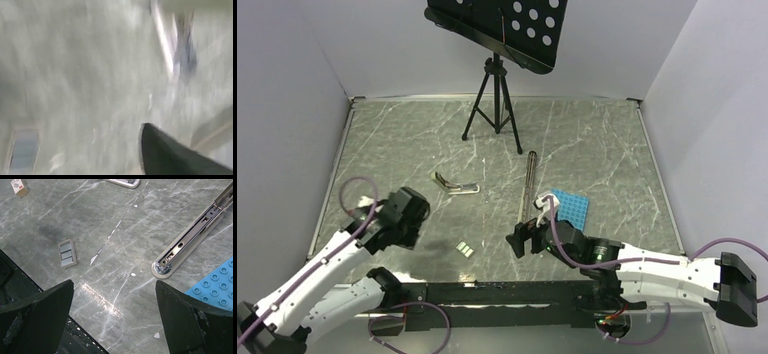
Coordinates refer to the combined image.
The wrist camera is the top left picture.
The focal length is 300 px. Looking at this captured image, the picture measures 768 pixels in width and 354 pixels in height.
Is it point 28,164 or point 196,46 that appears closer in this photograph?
point 28,164

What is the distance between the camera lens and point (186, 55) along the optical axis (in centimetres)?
38.4

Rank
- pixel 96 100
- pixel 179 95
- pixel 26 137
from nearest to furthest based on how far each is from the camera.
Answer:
pixel 26 137, pixel 96 100, pixel 179 95

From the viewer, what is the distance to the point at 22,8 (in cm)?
23.5

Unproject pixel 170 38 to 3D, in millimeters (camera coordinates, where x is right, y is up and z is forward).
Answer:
(60, 56, 350)

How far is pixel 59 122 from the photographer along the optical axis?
31.2 cm

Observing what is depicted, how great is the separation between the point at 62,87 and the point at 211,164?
0.216 metres

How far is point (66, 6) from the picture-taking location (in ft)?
0.843

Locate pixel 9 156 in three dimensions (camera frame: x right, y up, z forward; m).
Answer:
(-0.110, -0.071, 0.295)

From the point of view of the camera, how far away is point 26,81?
0.267 metres

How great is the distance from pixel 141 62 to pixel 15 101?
0.147 m

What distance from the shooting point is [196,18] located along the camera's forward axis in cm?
36.3

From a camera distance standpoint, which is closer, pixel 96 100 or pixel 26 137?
pixel 26 137

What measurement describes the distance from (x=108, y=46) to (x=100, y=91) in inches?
2.06

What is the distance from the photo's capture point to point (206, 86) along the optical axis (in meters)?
0.443

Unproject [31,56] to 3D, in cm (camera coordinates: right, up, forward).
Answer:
(-7.6, 2.7, 25.9)

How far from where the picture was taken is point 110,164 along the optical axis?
0.398 m

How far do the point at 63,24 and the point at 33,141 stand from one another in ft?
0.414

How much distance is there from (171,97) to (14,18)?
9.53 inches

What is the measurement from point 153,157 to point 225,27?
32.2 centimetres

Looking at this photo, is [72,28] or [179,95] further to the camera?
[179,95]

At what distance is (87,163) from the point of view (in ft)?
1.214

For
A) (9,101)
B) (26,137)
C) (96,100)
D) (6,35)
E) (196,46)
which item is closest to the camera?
(6,35)
